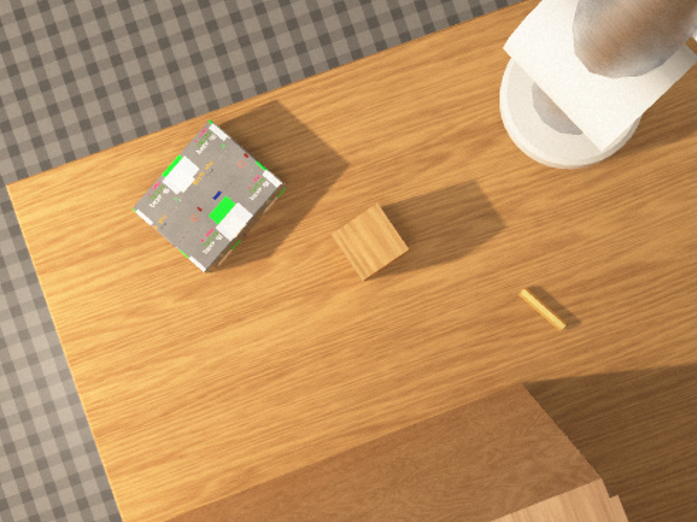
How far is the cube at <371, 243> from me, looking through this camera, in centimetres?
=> 86.3 centimetres
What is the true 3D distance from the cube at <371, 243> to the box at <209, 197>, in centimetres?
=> 12.9 centimetres
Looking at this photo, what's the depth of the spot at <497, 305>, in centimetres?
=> 89.6 centimetres
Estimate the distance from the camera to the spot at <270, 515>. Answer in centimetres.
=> 70.6 centimetres
